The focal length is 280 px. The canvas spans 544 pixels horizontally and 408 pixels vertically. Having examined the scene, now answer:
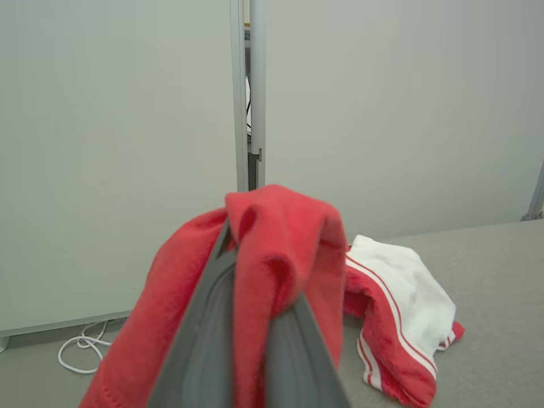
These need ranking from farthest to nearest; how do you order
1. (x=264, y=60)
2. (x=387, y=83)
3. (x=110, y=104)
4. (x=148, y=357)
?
(x=387, y=83)
(x=264, y=60)
(x=110, y=104)
(x=148, y=357)

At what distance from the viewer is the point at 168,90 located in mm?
595

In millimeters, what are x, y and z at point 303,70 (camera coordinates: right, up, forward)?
(74, 320, 667)

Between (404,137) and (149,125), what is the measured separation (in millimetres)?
689

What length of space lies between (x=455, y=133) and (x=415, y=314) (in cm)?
78.4

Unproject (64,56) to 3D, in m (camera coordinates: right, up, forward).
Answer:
(-0.416, 0.298, 0.512)

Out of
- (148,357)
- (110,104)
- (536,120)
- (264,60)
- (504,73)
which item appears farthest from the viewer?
(536,120)

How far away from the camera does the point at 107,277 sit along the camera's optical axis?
0.692m

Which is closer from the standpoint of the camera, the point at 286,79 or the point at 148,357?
the point at 148,357

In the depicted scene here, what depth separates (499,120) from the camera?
90.2 cm

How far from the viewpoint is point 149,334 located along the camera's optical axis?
0.282 ft

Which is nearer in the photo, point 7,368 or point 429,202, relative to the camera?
point 7,368

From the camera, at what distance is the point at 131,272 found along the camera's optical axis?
709mm

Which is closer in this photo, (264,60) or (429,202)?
(264,60)

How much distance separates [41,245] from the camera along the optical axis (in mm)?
614

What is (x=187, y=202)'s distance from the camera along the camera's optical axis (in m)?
0.692

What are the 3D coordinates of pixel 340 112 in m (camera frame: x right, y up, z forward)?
(0.175, 0.238, 0.732)

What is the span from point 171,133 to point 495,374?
0.659m

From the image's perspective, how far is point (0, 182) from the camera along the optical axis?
54.5cm

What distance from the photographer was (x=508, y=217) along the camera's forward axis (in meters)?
1.076

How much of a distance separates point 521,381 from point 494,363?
0.93 inches

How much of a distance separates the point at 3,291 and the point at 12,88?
49.0 centimetres

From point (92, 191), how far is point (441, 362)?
700 mm
